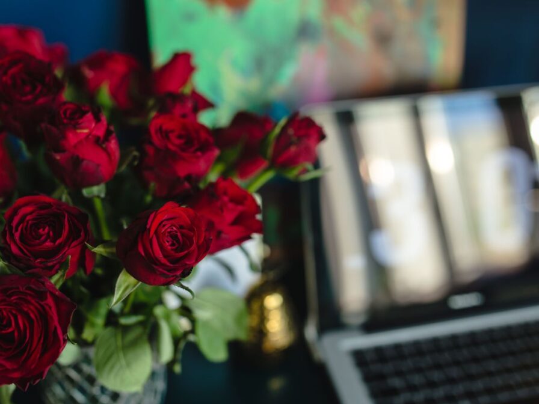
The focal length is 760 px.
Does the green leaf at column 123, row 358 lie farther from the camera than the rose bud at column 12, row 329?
yes
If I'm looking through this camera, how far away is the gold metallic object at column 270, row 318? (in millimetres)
That's 613 mm.
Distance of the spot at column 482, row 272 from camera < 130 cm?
yes
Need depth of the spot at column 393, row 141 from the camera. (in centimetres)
67.0 cm or so.
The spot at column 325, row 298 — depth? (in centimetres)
It's roughly 65.1 cm from the lens.
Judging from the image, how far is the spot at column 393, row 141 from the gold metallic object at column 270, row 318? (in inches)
Just about 7.6 in.
